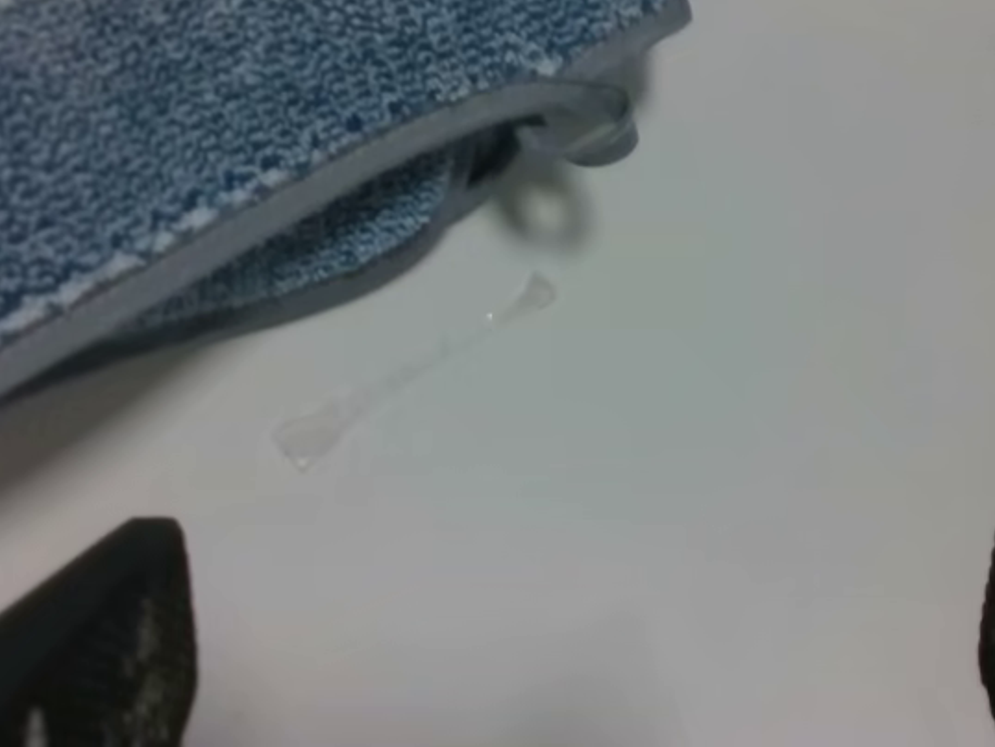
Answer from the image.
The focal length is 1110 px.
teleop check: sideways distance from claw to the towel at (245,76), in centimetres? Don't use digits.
Left five centimetres.

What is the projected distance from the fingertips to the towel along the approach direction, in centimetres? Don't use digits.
Nine centimetres.

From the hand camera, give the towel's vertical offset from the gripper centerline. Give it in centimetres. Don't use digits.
Up four centimetres.

